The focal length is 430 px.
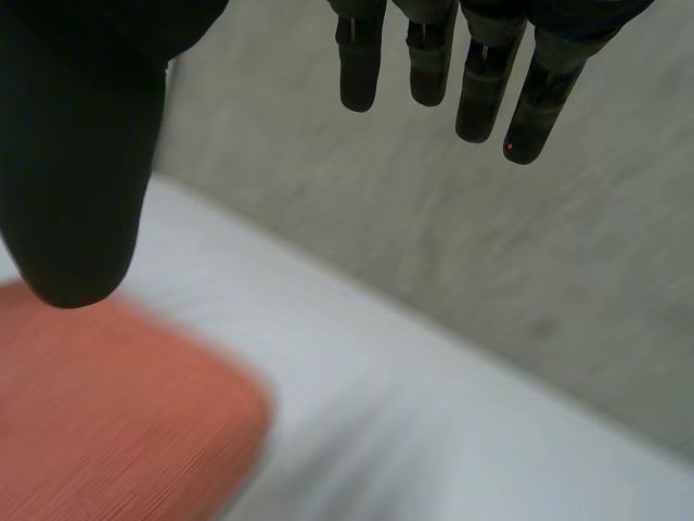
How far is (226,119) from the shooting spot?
779 mm

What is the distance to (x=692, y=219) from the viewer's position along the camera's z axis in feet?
1.553

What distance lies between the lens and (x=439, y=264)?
2.021 ft

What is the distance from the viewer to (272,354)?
0.444 m

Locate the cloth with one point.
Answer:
(110, 413)

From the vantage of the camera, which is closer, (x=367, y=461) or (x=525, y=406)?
(x=367, y=461)

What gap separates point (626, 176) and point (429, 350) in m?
0.313

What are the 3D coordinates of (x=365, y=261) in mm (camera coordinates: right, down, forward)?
(36, 6, 672)

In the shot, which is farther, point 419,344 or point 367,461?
point 419,344

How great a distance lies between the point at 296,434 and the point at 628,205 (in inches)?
17.87

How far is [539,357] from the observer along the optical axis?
22.22 inches

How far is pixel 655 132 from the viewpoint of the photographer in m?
0.481

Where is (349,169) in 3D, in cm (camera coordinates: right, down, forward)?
(1.0, -13.6, 66.9)

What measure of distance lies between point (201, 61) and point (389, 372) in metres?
0.669

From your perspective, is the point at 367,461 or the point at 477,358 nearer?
the point at 367,461

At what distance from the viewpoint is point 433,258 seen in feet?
2.033

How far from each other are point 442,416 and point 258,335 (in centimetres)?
21.1

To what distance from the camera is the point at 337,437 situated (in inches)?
14.46
